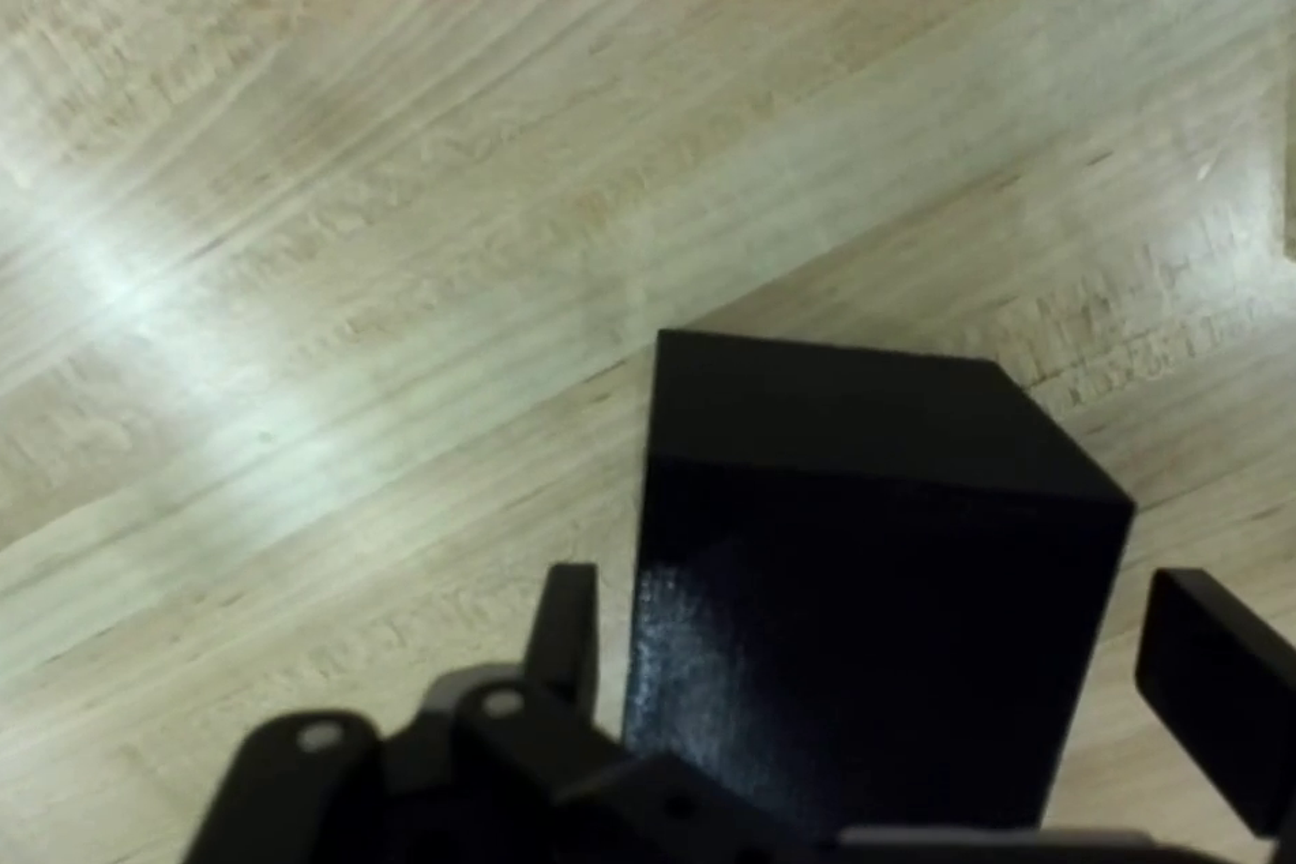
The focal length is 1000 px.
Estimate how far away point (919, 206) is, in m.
0.18
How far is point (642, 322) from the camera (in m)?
0.20
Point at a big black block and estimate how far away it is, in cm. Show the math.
Position in the image: (885, 522)
Opposite edges: (636, 571), (1100, 617)
Apparent size = √((1100 - 636)² + (617 - 571)²) = 466 px
Actual size ≈ 6.3 cm
Depth = focal length × actual size / apparent size = 1000 × 6.3 / 466 = 13.5 cm
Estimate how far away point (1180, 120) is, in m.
0.18
